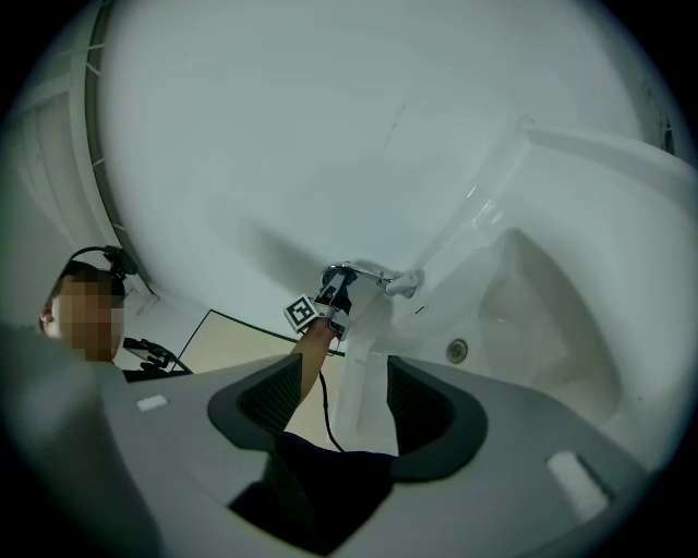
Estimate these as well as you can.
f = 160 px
The faucet seen at (377, 276) lies at roughly 459 millimeters from the camera.
The estimated depth of pixel (436, 204) from the camera is 334 millimeters.
Comparing pixel (220, 211) and pixel (470, 194), the smaller distance from the camera belongs to pixel (470, 194).
The distance between the lens and pixel (284, 192) is 390 millimeters.
A straight line from pixel (220, 211) to the faucet seen at (377, 276) would be 566 millimeters long.
Pixel (426, 324) lies at a distance from pixel (436, 204) of about 320 millimeters.
